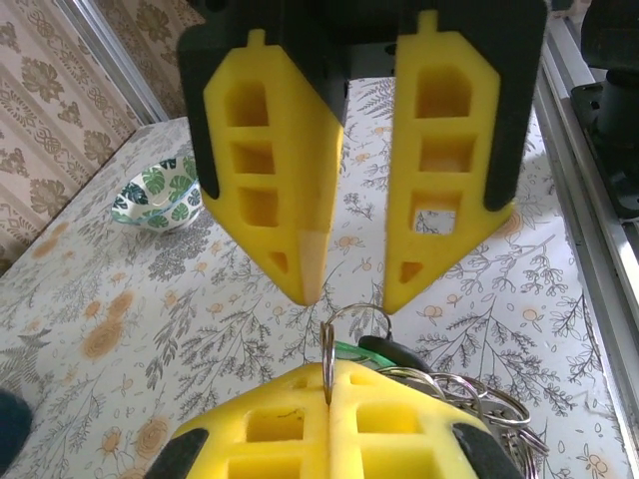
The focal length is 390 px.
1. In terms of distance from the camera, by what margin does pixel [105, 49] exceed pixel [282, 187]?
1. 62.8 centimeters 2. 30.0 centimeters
1
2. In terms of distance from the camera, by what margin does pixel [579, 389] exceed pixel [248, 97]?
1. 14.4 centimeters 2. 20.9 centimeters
1
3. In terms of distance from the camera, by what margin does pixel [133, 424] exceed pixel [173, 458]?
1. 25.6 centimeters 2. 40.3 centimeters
1
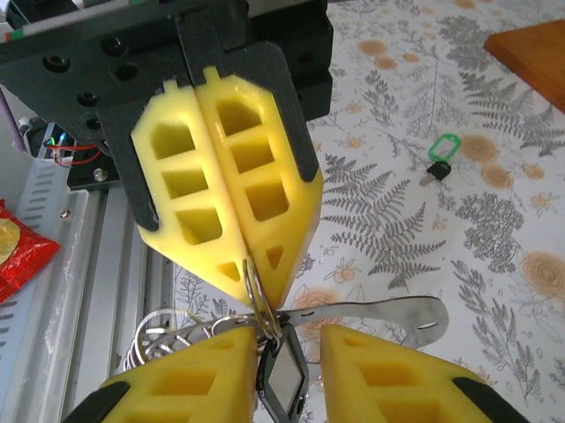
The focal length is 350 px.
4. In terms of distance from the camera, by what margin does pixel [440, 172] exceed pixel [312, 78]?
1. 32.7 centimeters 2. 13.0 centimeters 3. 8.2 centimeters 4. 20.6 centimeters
4
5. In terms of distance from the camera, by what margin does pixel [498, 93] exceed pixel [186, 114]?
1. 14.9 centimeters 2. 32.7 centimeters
2
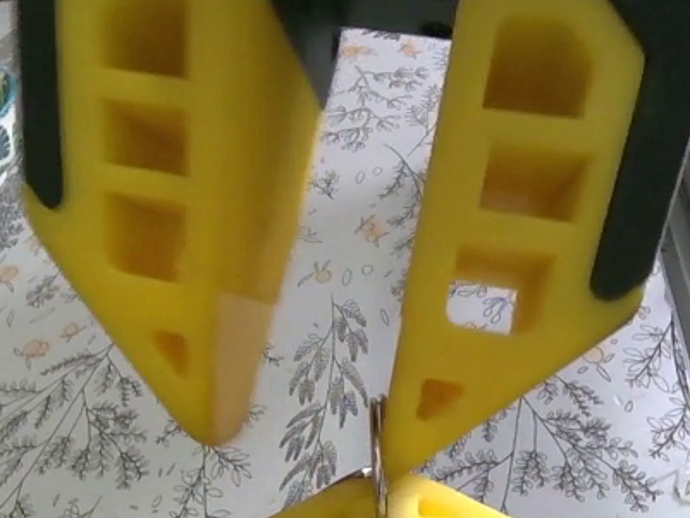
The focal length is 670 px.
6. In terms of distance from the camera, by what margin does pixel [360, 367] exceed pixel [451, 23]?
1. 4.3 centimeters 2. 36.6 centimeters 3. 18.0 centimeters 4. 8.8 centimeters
3
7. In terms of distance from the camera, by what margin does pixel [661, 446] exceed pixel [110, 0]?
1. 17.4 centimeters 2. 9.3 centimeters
1
